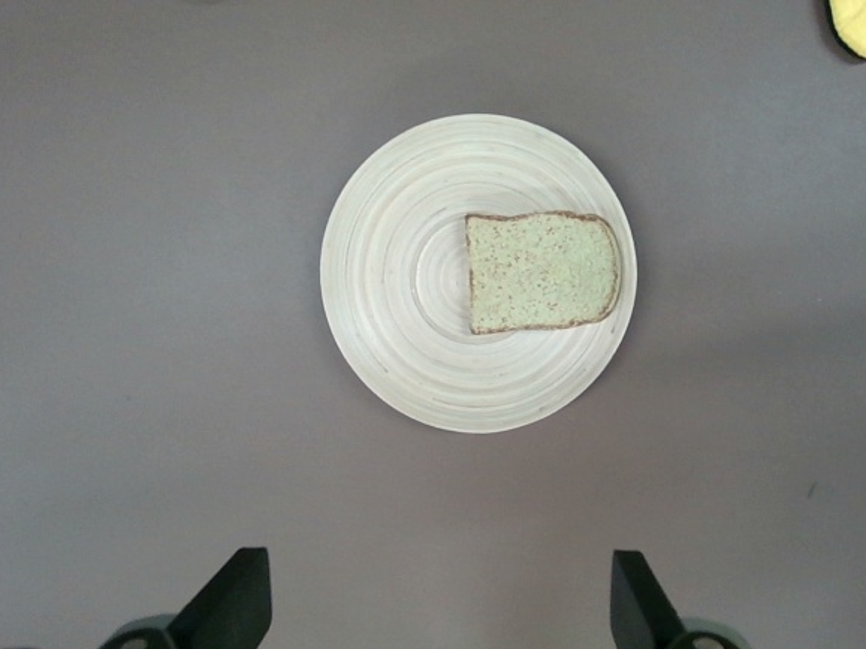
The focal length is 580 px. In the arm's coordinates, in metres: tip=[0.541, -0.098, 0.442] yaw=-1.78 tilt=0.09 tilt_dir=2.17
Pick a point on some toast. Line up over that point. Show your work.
Toast: at (542, 274)
Going straight down, the gripper lands at: (494, 360)
Error right in the picture: about 0.047 m
Error up in the picture: about 0.085 m
Picture right, in the arm's axes = (cos(yaw), sin(yaw)) = (cos(-1.78), sin(-1.78)) = (-0.208, -0.978)
Picture up, in the arm's axes = (-sin(yaw), cos(yaw)) = (0.978, -0.208)
Move = error right * picture right + error up * picture up = 0.047 * (-0.208, -0.978) + 0.085 * (0.978, -0.208) = (0.073, -0.064) m
New position = tip + move = (0.541, -0.098) + (0.073, -0.064) = (0.614, -0.162) m
Distance to move = sqrt(0.073^2 + (-0.064)^2) = 0.097 m
Already lined up (within 0.02 m)? 0.097 >= 0.02, so no
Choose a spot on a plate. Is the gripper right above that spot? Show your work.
Plate: at (391, 299)
Going straight down, the gripper lands at: (494, 360)
Error right in the picture: about -0.104 m
Error up in the picture: about 0.063 m
Picture right, in the arm's axes = (cos(yaw), sin(yaw)) = (cos(-1.78), sin(-1.78)) = (-0.208, -0.978)
Picture up, in the arm's axes = (-sin(yaw), cos(yaw)) = (0.978, -0.208)
Move = error right * picture right + error up * picture up = -0.104 * (-0.208, -0.978) + 0.063 * (0.978, -0.208) = (0.083, 0.089) m
New position = tip + move = (0.541, -0.098) + (0.083, 0.089) = (0.624, -0.009) m
Distance to move = sqrt(0.083^2 + 0.089^2) = 0.122 m
Lined up (within 0.02 m)? 0.122 >= 0.02, so no
